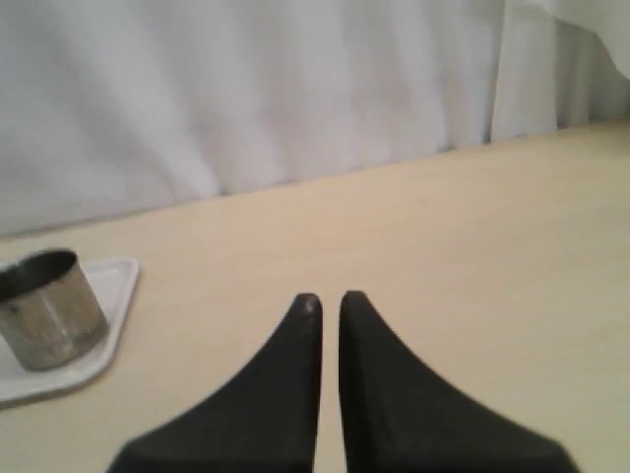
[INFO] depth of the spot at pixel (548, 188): 57.8 cm
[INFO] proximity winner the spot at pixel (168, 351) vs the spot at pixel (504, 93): the spot at pixel (168, 351)
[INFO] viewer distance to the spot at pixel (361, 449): 7.5 cm
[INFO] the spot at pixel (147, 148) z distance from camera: 66.5 cm
